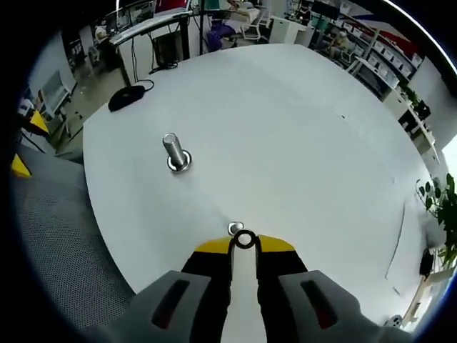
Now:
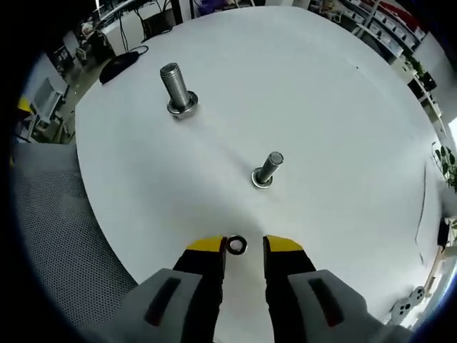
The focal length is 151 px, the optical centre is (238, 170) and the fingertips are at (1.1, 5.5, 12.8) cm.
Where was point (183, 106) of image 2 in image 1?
[180, 165]
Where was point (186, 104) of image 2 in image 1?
[182, 164]
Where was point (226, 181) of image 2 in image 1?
[209, 229]
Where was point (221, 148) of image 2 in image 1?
[207, 203]
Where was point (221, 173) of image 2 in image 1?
[206, 222]
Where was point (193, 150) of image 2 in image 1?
[185, 201]
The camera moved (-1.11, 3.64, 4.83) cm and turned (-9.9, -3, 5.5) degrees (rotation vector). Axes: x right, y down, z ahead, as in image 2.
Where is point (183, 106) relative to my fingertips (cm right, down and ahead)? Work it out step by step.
Match in image 1: (180, 165)
Lens distortion: too large to triangulate
Estimated depth ≈ 14.8 cm
Right of the camera ≈ -6.1 cm
Down from the camera ≈ -7.1 cm
Offset = (right, down, depth) − fingertips = (-6.1, -7.1, 14.8) − (1.1, 5.5, 12.8) = (-7.2, -12.6, 2.0) cm
Would closing now pinch that exact spot? no
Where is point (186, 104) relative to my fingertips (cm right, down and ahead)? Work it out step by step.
Match in image 1: (182, 164)
Lens distortion: too large to triangulate
Estimated depth ≈ 14.8 cm
Right of the camera ≈ -5.8 cm
Down from the camera ≈ -7.3 cm
Offset = (right, down, depth) − fingertips = (-5.8, -7.3, 14.8) − (1.1, 5.5, 12.8) = (-6.9, -12.8, 2.0) cm
Would closing now pinch that exact spot? no
